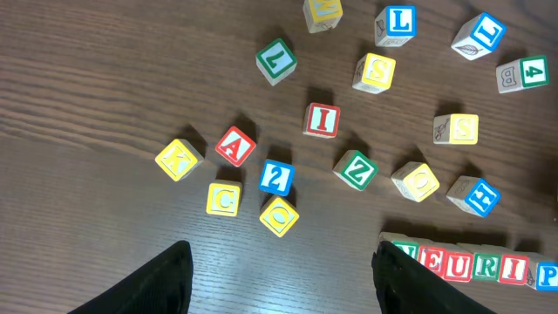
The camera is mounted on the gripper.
Query: How far ahead of the fingertips, along the approach axis, is the green-faced cube located at (275, 60)? I need it in cm. Reply in plain English.
Result: Measured along the approach axis, the fingertips are short of the green-faced cube located at (275, 60) by 21.4 centimeters.
Query: Follow the gripper's pointing line: does it get within 2 centimeters of the green-faced cube located at (275, 60)? Reply YES or NO.
Result: NO
Query: how much left or right till im lined up with the blue-framed block located at (270, 188)
I need it in cm. Reply in plain English.
Result: Seen from the wrist camera, the blue-framed block located at (270, 188) is offset from the fingertips by 0.9 centimeters left.
Query: Are my fingertips within 30 centimeters of the yellow block located at (280, 216)? Reply YES or NO.
Result: YES
